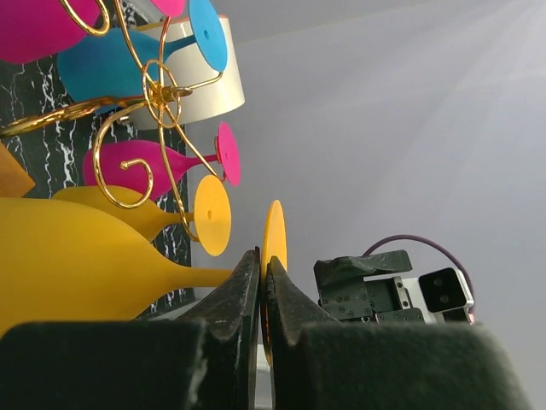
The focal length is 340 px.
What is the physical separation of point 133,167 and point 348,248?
0.598m

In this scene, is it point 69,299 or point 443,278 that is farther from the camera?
point 443,278

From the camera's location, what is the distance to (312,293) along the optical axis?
849mm

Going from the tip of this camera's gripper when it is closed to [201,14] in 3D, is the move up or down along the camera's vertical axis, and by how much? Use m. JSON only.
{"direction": "up", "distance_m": 0.208}

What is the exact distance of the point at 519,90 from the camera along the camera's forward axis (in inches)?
28.93

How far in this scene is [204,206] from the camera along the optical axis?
0.973 ft

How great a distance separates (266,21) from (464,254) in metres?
0.776

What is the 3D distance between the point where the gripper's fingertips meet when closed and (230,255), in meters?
0.803

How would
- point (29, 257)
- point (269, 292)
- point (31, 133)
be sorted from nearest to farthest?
point (269, 292) → point (29, 257) → point (31, 133)

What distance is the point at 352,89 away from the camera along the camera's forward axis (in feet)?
2.848

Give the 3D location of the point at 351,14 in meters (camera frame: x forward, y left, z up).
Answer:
(0.883, -0.225, 0.516)

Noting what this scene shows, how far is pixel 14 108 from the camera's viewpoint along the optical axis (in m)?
0.482

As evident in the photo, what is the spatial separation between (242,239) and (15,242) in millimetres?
792

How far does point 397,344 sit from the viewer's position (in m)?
0.031

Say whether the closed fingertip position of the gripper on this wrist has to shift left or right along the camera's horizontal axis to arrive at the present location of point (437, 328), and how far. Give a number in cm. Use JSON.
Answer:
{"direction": "right", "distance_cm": 1.8}

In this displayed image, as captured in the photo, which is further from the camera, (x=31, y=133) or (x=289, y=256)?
(x=289, y=256)

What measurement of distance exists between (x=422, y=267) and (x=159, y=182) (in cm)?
64.6

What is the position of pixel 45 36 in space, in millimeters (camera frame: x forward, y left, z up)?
(275, 185, 143)

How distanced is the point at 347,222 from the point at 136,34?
2.088 ft

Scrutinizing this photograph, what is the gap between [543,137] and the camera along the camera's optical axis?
70.8 cm

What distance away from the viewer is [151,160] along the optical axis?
0.382m

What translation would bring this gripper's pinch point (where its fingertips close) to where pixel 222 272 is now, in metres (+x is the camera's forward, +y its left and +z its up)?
(0.008, 0.019, -0.012)

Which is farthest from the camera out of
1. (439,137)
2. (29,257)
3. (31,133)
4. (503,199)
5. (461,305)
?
(439,137)

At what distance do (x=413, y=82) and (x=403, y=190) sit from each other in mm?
269

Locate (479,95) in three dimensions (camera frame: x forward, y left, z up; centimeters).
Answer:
(76.1, -49.2, 25.8)

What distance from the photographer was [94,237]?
0.507ft
